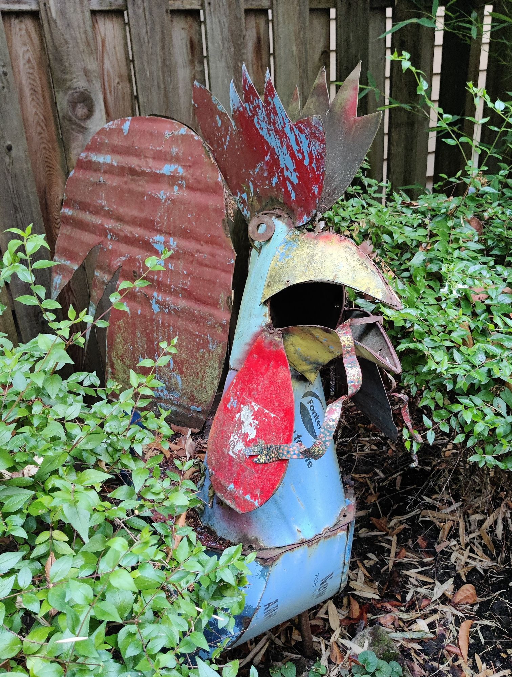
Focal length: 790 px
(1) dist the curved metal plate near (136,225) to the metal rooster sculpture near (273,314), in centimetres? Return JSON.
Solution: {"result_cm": 29.4}
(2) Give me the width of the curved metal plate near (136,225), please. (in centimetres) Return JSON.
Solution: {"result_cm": 31.2}
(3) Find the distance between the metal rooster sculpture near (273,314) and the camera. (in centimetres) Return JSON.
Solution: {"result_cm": 135.5}
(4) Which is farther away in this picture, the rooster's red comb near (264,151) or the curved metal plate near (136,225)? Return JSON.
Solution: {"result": "curved metal plate"}
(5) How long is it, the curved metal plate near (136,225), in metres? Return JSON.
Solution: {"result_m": 0.549}
